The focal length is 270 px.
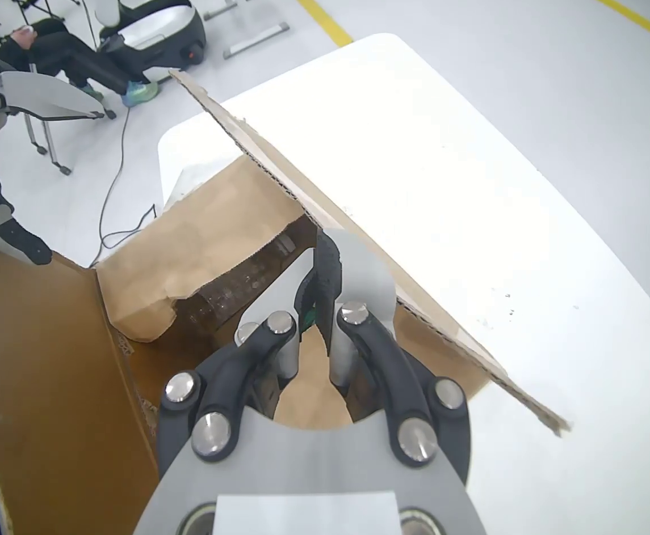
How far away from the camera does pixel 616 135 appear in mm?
974

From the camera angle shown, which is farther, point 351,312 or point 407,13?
point 407,13

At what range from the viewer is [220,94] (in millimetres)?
1528

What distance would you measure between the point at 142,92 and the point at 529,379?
7.476 feet

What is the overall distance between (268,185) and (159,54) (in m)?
1.961

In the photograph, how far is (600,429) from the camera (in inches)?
10.68

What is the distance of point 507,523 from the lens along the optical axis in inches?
10.41

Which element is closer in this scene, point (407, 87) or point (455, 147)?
point (455, 147)

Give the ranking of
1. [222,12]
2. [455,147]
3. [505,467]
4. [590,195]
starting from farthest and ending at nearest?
1. [222,12]
2. [590,195]
3. [455,147]
4. [505,467]

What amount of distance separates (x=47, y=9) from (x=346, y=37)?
153.58 inches

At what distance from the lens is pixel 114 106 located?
5.524 ft

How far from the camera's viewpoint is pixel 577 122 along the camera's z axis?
102.6 cm

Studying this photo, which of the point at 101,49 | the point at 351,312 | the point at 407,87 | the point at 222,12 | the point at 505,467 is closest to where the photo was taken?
the point at 351,312

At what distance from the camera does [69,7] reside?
8.524 feet

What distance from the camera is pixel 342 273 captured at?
0.098 meters

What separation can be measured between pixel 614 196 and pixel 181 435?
1409mm

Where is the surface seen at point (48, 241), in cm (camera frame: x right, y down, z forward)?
(-149.2, -13.6, 138.2)

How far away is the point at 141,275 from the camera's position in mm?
258

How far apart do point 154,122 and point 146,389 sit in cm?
184.8

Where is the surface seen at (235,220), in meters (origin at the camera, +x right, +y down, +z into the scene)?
(-0.087, -0.044, 0.258)

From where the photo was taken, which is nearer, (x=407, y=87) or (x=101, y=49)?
(x=407, y=87)

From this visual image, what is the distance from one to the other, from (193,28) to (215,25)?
0.435m

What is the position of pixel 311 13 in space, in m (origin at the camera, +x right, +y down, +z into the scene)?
(-0.092, -1.647, 1.620)
